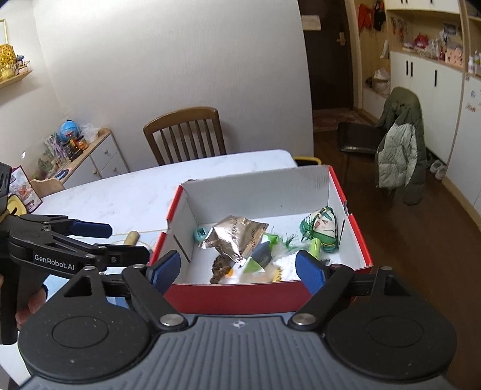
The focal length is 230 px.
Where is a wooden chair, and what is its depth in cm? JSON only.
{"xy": [184, 135], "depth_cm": 125.6}
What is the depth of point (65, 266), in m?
0.116
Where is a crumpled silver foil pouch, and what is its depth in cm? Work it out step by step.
Pixel: (235, 234)
Edges: (214, 225), (256, 245)
Apparent size = sqrt((256 - 214)**2 + (245 - 225)**2) = 47 px
True size ~ 7.5 cm
Depth = focal length * true size / apparent size = 230 * 7.5 / 47 = 36.7 cm
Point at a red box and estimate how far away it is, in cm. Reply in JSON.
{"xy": [240, 295], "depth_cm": 25.4}
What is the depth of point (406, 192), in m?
0.998
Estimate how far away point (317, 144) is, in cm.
213.7
